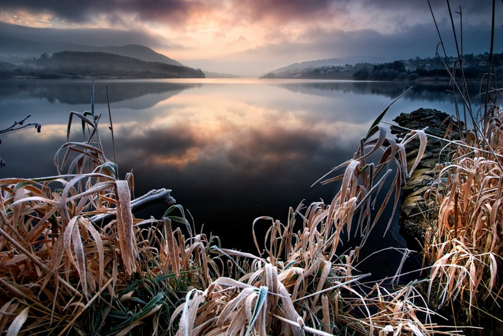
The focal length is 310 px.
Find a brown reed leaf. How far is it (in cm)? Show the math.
Pixel: (125, 227)
Edges: (121, 180), (130, 274)
Size in the image = sqrt((130 - 121)^2 + (274 - 180)^2) = 94 px
Real size: about 25.9 cm
Distance from the camera = focal length * real size / size in the image = 310 * 25.9 / 94 = 85.4 cm
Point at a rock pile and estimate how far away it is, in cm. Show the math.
Pixel: (424, 171)
Edges: (411, 248), (431, 108)
Size in the image = sqrt((431 - 411)^2 + (248 - 108)^2) = 141 px
Real size: about 144.5 cm
Distance from the camera = focal length * real size / size in the image = 310 * 144.5 / 141 = 317.7 cm
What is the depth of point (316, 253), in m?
1.073
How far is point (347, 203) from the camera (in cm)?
104.7
